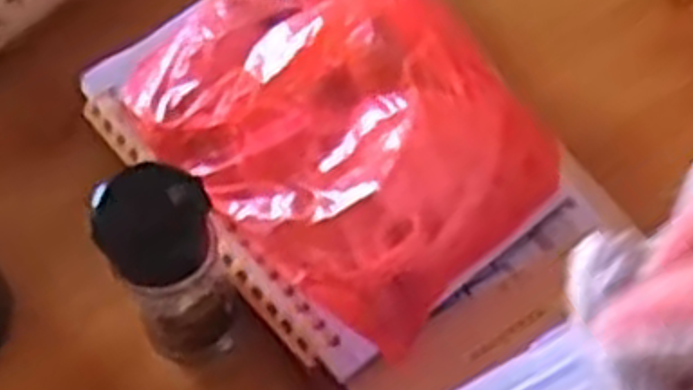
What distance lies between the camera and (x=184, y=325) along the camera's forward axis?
0.448m

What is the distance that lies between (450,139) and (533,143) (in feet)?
0.198

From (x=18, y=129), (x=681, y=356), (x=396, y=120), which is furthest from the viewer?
(x=18, y=129)

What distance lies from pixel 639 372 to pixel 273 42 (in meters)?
0.205

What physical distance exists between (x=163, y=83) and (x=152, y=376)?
4.72 inches

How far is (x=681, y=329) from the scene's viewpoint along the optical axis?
1.047 feet

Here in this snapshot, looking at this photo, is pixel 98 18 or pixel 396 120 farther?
pixel 98 18

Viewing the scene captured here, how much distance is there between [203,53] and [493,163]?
0.129 meters

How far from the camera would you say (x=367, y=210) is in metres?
0.455

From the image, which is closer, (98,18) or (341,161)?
(341,161)

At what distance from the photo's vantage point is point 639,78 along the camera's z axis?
0.555 meters

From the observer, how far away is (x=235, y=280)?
1.566ft

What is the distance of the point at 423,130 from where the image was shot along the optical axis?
42.8cm

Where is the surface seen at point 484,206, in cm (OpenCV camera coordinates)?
(5.2, 0.4, 44.6)

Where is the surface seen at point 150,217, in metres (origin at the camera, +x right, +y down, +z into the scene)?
(-0.066, 0.008, 0.402)

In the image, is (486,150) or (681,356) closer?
(681,356)

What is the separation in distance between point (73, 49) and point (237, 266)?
0.574ft

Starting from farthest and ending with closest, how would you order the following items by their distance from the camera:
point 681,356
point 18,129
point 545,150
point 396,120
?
point 18,129 > point 545,150 > point 396,120 > point 681,356

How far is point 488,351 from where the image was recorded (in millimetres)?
471

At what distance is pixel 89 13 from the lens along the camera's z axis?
1.956 feet

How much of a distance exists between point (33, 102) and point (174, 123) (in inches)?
5.16

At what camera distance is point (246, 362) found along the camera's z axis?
48.8 centimetres

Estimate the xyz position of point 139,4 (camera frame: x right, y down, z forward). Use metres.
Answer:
(-0.104, -0.096, 0.599)
